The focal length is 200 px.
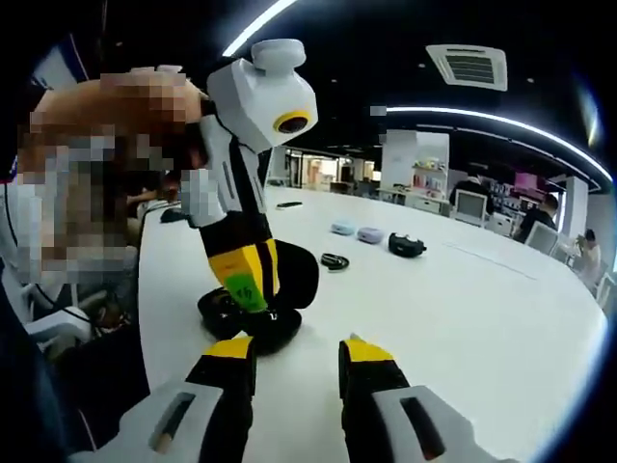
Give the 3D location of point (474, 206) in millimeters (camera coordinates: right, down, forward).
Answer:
(2099, -449, 1769)

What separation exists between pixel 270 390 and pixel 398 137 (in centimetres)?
595.1

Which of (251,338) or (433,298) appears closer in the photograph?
(251,338)

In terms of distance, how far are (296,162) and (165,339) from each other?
583.5 centimetres

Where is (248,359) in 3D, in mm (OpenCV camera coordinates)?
(-24, 52, 80)

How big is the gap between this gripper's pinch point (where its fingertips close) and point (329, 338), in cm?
3.7

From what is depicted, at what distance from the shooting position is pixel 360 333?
15.9 centimetres

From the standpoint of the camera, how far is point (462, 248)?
392 millimetres

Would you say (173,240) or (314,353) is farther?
(173,240)

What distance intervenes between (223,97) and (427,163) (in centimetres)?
419.2

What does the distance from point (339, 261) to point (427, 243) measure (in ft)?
0.906

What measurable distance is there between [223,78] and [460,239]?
0.647 m

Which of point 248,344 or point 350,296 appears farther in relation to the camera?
point 350,296

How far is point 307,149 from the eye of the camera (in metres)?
5.380

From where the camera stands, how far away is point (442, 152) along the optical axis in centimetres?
291.1

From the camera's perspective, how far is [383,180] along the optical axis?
517.6 cm

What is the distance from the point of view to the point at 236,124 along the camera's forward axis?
111 millimetres

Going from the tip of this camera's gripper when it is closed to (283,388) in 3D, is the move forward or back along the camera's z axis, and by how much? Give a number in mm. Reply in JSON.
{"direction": "back", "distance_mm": 20}

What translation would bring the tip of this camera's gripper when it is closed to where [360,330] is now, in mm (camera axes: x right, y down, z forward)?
(41, 21, 36)

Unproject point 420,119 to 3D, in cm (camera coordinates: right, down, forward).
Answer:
(287.9, -301.0, 359.7)

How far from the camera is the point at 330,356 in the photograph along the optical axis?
13.6 centimetres

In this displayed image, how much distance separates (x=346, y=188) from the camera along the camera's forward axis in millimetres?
5476

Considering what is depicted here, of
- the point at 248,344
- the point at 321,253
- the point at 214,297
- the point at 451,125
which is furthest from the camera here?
the point at 451,125

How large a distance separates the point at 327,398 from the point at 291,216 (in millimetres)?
512

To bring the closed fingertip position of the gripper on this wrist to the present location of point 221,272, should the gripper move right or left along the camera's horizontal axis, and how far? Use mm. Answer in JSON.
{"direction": "left", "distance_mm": 60}

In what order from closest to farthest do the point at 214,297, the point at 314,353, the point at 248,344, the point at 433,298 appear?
the point at 248,344 < the point at 314,353 < the point at 214,297 < the point at 433,298

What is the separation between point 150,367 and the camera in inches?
3.87
